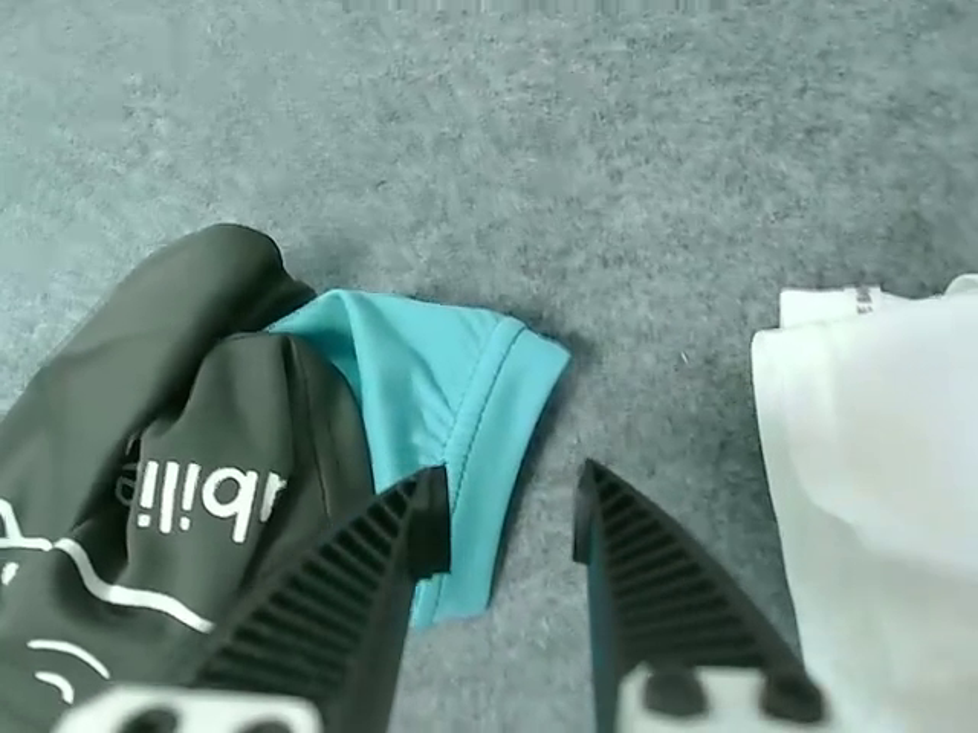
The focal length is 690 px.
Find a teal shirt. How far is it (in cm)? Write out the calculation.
Position in the image: (445, 397)
Edges: (373, 467), (559, 377)
Apparent span = √((559 - 373)² + (467 - 377)²) = 207 px
Actual span ≈ 6.5 cm
Distance from the camera = focal length · actual span / apparent span = 690 · 6.5 / 207 = 21.7 cm
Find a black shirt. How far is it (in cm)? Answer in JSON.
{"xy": [155, 443], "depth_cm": 19.1}
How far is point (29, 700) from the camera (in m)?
0.174
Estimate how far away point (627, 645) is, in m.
0.085
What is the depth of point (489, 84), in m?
0.301
